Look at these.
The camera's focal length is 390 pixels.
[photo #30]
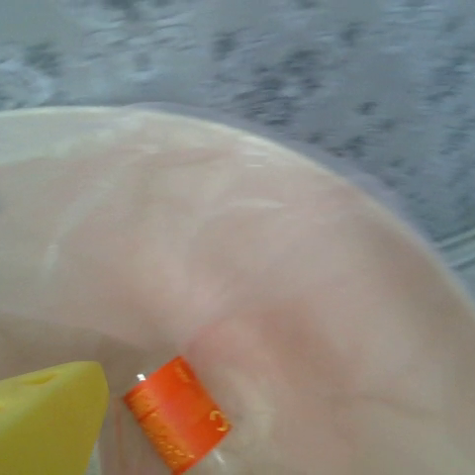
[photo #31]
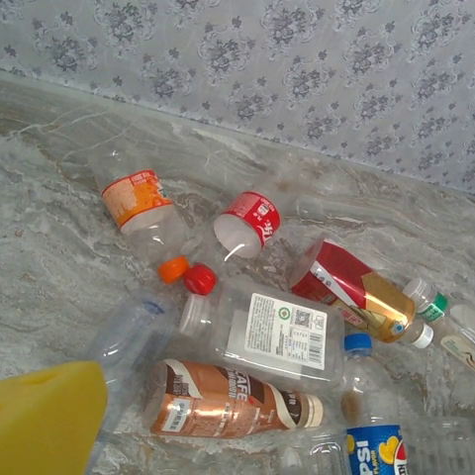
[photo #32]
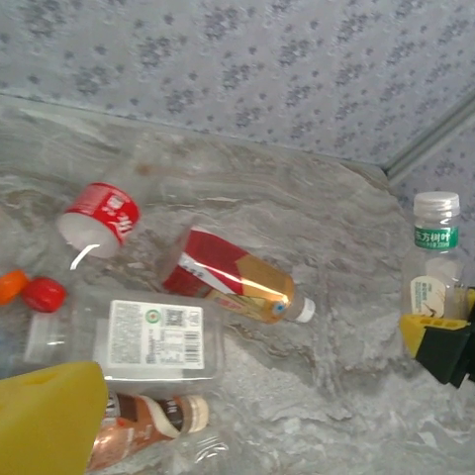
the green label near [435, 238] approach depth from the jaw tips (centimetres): 25.5
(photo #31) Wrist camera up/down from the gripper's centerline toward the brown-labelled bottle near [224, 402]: down
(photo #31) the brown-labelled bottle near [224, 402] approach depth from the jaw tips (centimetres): 15.6
